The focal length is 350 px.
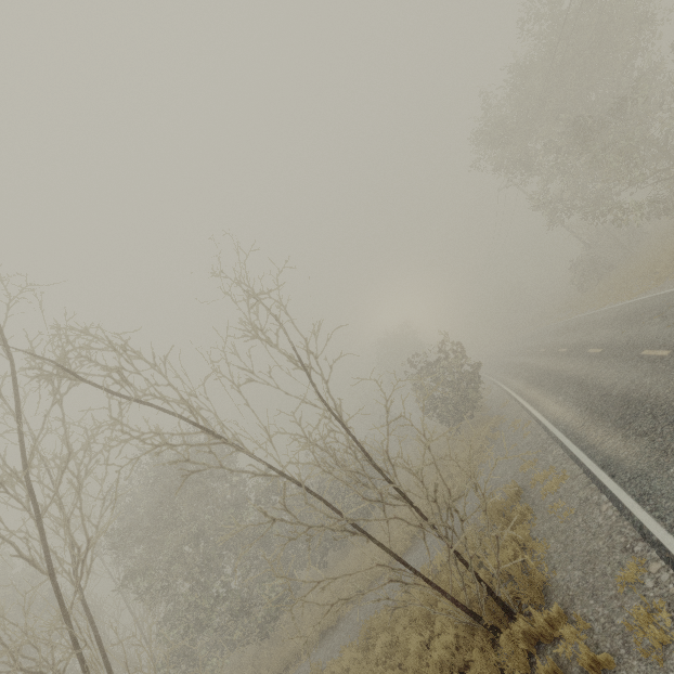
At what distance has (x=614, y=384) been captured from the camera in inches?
418

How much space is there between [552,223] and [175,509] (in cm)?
2805

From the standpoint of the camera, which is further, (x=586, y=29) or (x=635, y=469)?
(x=586, y=29)

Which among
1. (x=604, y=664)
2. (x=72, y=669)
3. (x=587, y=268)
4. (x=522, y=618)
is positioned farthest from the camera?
(x=587, y=268)

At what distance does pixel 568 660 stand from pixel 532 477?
6.12 metres

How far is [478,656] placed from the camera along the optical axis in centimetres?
572

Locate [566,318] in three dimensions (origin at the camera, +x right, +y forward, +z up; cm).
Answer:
(1921, 2889, 154)

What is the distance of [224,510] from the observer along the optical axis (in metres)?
19.4

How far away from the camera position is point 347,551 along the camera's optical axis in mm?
20978

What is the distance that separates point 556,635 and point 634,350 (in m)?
9.94

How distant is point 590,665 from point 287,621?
17034 mm

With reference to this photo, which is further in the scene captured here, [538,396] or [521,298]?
[521,298]

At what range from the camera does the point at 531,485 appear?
32.7ft

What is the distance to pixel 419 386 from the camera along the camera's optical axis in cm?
2304

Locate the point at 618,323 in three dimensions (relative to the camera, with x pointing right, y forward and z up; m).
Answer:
(12.72, 15.57, 0.59)

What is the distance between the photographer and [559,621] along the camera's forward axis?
5533mm

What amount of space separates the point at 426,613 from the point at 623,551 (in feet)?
15.8

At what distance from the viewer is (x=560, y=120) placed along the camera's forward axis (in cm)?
1774

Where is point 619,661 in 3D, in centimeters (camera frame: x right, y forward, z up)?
(367, 446, -423)

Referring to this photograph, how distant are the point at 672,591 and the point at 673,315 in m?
10.4

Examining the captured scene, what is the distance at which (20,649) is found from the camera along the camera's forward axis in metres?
6.92

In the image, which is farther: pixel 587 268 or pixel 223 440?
pixel 587 268

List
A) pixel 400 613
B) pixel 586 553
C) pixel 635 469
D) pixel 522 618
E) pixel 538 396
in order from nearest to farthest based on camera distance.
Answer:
pixel 522 618
pixel 586 553
pixel 635 469
pixel 400 613
pixel 538 396
